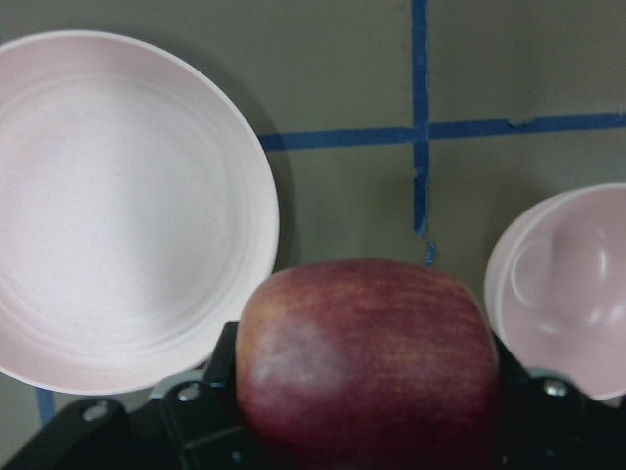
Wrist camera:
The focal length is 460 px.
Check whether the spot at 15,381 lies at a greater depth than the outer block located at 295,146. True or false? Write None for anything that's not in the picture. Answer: None
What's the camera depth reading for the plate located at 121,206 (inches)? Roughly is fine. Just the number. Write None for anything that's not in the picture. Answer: 11
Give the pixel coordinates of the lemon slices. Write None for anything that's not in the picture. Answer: None
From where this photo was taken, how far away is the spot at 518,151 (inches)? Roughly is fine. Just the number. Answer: 11
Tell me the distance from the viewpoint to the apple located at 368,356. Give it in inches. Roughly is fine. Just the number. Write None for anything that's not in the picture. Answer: 4
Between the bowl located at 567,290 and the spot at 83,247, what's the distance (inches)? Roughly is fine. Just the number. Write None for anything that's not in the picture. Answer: 12
